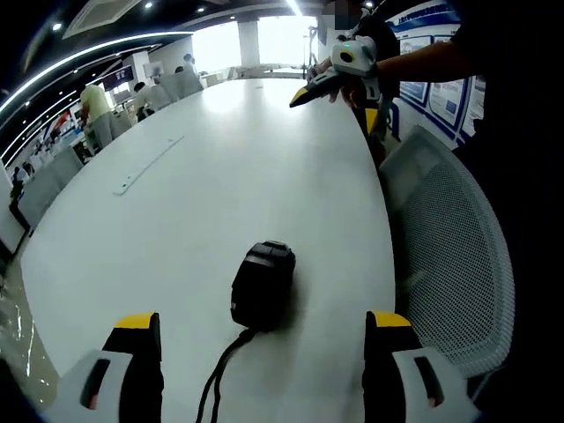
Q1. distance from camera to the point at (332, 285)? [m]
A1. 0.220 meters

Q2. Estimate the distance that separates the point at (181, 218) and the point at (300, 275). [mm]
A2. 220 millimeters

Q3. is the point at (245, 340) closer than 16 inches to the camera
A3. yep

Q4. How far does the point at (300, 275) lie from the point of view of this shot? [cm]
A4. 23.1 centimeters

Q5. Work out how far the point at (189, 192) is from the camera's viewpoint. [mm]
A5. 340 millimeters

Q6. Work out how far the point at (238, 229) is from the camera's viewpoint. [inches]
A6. 11.0 inches

